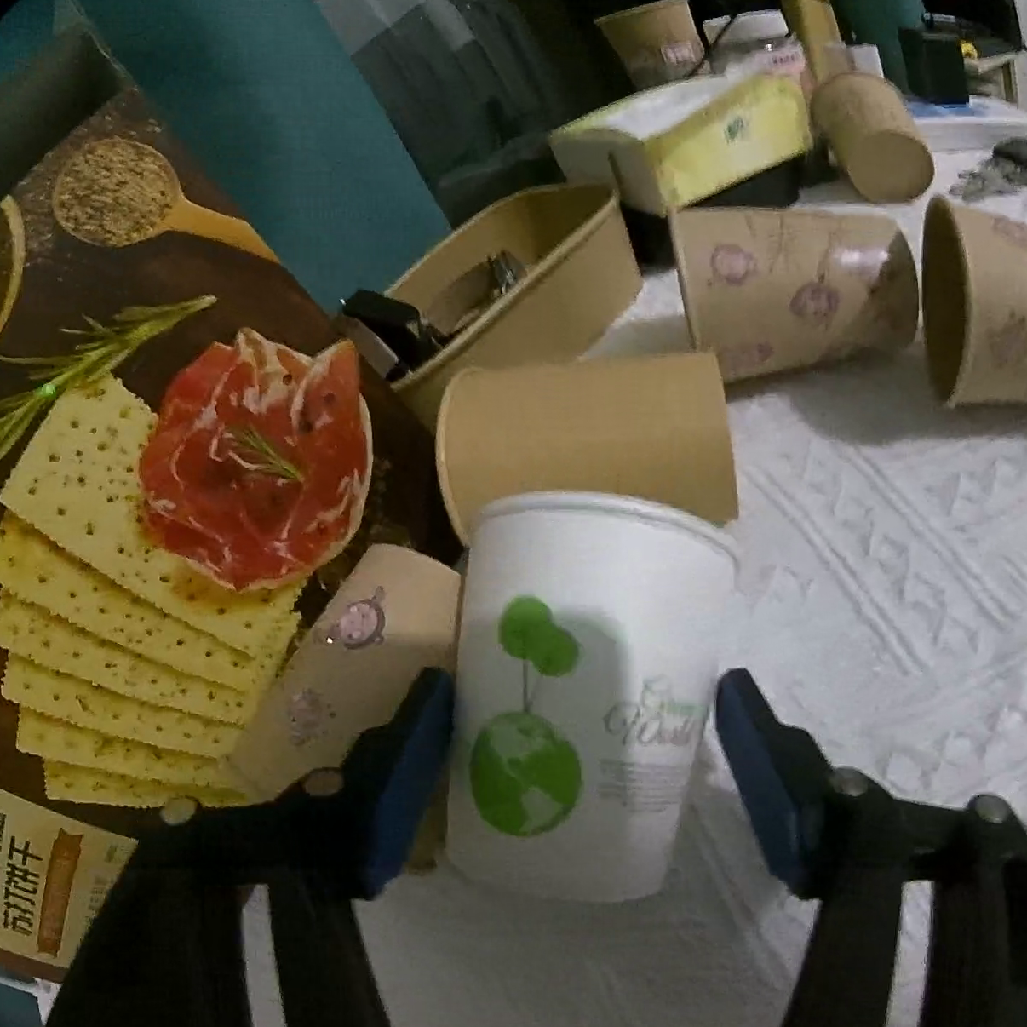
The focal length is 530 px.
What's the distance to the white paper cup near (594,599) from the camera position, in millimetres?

I'd say 101 millimetres.

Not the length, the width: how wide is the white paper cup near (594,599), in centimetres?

5.4 centimetres

